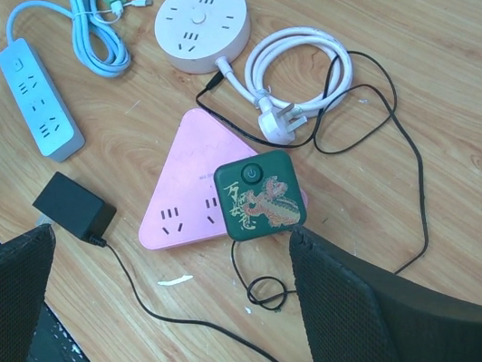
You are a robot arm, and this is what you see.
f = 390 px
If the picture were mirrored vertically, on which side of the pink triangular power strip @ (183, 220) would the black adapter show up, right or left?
left
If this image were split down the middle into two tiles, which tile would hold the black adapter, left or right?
left
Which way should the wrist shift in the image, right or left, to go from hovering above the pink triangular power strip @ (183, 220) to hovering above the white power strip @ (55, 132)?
left
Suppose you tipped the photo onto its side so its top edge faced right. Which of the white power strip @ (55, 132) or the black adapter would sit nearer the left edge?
the black adapter
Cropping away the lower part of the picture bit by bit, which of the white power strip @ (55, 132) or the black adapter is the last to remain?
the white power strip
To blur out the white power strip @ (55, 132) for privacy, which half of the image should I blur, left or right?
left
